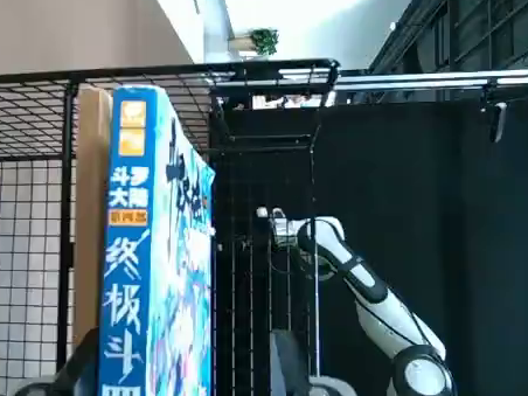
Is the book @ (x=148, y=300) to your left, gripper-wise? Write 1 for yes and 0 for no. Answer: 1
